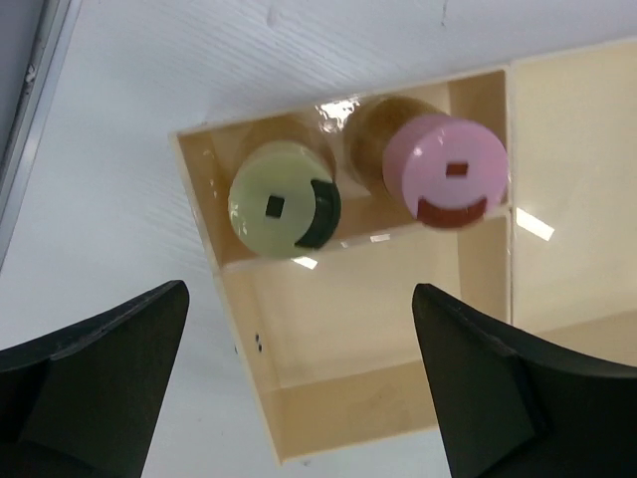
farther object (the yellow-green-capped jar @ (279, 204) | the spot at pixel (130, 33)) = The spot at pixel (130, 33)
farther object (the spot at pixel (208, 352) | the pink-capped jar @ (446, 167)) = The spot at pixel (208, 352)
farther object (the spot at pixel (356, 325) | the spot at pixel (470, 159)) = The spot at pixel (356, 325)
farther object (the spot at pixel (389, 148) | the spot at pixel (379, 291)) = The spot at pixel (379, 291)
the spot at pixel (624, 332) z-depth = 303 millimetres
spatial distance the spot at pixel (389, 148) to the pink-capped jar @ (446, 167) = 29 millimetres
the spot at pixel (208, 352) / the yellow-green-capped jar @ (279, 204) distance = 196 millimetres
